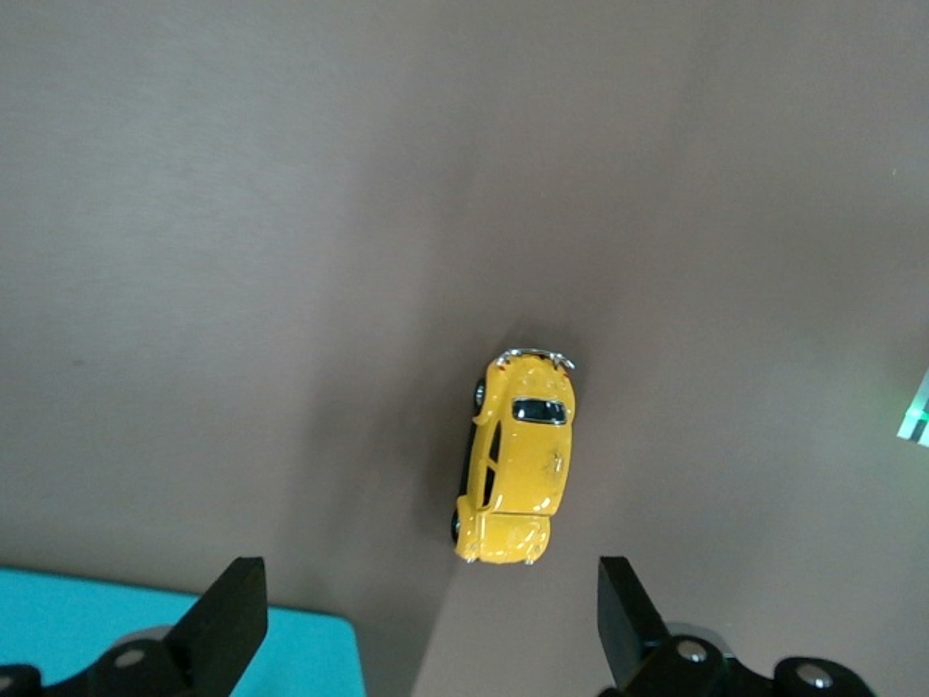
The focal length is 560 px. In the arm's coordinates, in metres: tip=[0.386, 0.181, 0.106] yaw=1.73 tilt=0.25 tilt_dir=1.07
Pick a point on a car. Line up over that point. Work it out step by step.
Car: pixel (517, 462)
Going straight down, the gripper lands at: (400, 430)
Offset right in the image: about 0.047 m
Offset up in the image: about -0.005 m
Image right, in the arm's axes = (cos(yaw), sin(yaw)) = (cos(1.73), sin(1.73)) = (-0.159, 0.987)
Image up, in the arm's axes = (-sin(yaw), cos(yaw)) = (-0.987, -0.159)
Move = offset right * image right + offset up * image up = 0.047 * (-0.159, 0.987) + (-0.005) * (-0.987, -0.159) = (-0.003, 0.047) m
Goal = tip + move = (0.386, 0.181) + (-0.003, 0.047) = (0.383, 0.228) m
Distance to move = sqrt((-0.003)^2 + 0.047^2) = 0.047 m
Lined up already (within 0.02 m)? 0.047 >= 0.02, so no
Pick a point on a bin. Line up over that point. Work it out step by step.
Bin: pixel (145, 620)
Going straight down, the gripper lands at: (400, 430)
Offset right in the image: about -0.114 m
Offset up in the image: about -0.064 m
Image right, in the arm's axes = (cos(yaw), sin(yaw)) = (cos(1.73), sin(1.73)) = (-0.159, 0.987)
Image up, in the arm's axes = (-sin(yaw), cos(yaw)) = (-0.987, -0.159)
Move = offset right * image right + offset up * image up = -0.114 * (-0.159, 0.987) + (-0.064) * (-0.987, -0.159) = (0.081, -0.102) m
Goal = tip + move = (0.386, 0.181) + (0.081, -0.102) = (0.467, 0.079) m
Distance to move = sqrt(0.081^2 + (-0.102)^2) = 0.130 m
Lined up already (within 0.02 m)? 0.130 >= 0.02, so no
